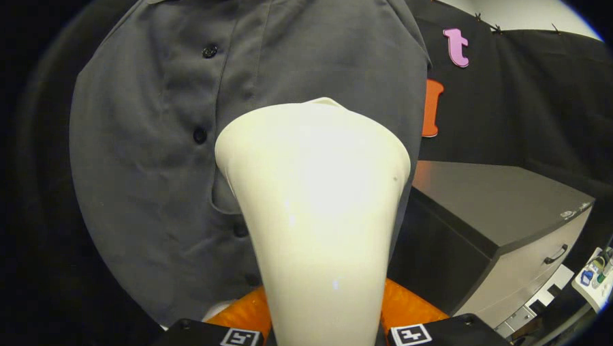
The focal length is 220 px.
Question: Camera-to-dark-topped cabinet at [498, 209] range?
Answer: About 183 mm

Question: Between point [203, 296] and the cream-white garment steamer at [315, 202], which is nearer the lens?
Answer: The cream-white garment steamer at [315, 202]

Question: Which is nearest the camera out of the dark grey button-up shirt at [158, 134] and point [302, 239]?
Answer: Point [302, 239]

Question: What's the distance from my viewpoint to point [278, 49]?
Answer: About 198 mm

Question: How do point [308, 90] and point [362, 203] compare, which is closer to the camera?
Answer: Point [362, 203]

